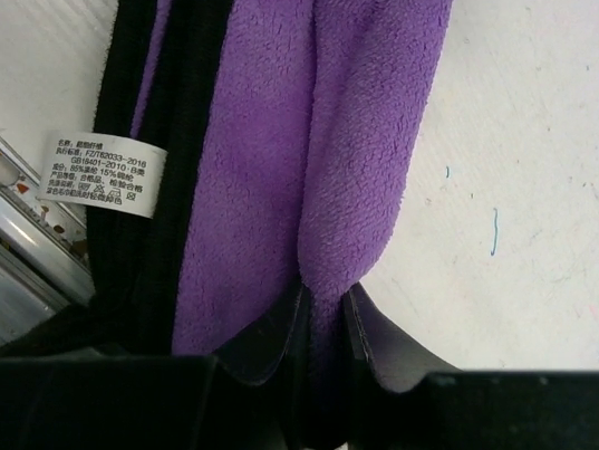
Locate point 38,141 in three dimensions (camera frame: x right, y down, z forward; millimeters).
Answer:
(-78, -25, 136)

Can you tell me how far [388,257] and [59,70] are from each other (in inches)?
5.43

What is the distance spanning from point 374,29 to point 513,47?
121 mm

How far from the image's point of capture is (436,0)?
0.415ft

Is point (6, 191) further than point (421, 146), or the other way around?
point (421, 146)

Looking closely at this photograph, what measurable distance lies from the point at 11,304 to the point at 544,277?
0.805 feet

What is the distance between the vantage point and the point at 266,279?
0.483 feet

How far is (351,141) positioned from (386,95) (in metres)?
0.017

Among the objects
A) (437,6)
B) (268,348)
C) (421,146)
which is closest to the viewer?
(268,348)

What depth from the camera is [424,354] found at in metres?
0.080

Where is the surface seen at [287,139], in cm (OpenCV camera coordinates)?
(-0.4, -2.9, 14.9)

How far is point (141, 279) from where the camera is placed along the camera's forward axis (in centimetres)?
13.8

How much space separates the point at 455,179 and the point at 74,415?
19.7cm

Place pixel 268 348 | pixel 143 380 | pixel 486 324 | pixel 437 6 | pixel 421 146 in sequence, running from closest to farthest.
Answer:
1. pixel 143 380
2. pixel 268 348
3. pixel 437 6
4. pixel 421 146
5. pixel 486 324

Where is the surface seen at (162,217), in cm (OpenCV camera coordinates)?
(-4.1, -0.2, 13.6)

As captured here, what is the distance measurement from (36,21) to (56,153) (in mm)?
38

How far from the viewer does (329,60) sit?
0.139 metres

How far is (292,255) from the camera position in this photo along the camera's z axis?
5.83 inches

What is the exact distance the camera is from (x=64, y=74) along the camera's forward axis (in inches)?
5.40

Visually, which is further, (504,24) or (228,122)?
(504,24)

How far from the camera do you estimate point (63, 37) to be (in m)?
0.136

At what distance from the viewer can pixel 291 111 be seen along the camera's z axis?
149 millimetres

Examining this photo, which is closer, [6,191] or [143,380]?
[143,380]
